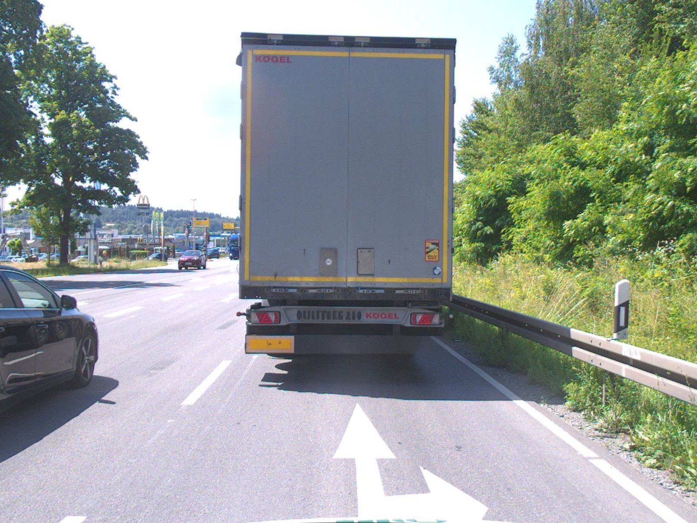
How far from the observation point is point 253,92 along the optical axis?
823cm

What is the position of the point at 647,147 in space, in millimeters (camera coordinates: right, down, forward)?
(6909, -2514, 16158)

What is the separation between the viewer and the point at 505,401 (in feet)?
25.2

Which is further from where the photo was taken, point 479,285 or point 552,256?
point 479,285

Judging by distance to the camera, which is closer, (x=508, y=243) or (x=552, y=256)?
(x=552, y=256)

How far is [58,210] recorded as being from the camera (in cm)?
5119

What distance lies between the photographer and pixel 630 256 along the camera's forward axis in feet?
55.0

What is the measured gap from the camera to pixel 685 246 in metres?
14.0

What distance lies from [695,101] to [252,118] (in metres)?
10.4

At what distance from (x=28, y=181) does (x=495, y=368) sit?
52.7 metres

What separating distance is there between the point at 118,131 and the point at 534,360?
4969 centimetres

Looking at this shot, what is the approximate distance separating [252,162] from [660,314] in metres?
7.31

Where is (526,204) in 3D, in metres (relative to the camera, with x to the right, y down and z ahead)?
(6.65, -2.03, 26.13)

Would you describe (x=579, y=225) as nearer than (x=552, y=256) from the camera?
Yes

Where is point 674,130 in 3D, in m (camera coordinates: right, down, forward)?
(7.36, -2.83, 15.79)

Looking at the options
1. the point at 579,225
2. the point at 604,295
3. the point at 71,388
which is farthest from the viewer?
the point at 579,225

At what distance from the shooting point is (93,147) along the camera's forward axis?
187ft

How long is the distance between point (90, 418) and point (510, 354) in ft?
19.6

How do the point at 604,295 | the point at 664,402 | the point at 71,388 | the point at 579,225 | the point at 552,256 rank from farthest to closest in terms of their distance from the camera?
the point at 552,256
the point at 579,225
the point at 604,295
the point at 71,388
the point at 664,402

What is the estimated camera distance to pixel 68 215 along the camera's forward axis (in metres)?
55.8

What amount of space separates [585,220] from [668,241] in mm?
3545

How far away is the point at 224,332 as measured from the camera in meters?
13.8

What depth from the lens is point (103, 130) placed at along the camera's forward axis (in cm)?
5786
